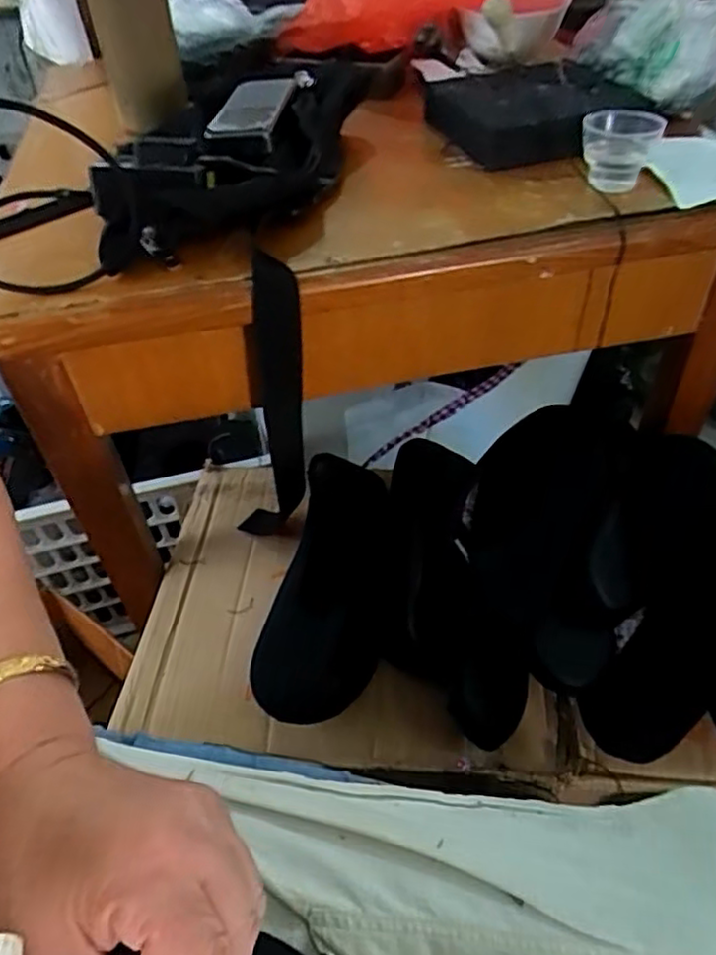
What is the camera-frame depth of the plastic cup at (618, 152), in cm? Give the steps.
Edge pixels: (621, 109), (621, 194)
Actual size across the view ≈ 6.3 cm
Size in pixels = 194 - 109 = 85 px
Focal length ≈ 660 px
Distance = focal length × actual size / size in pixels = 660 × 6.3 / 85 = 48.9 cm
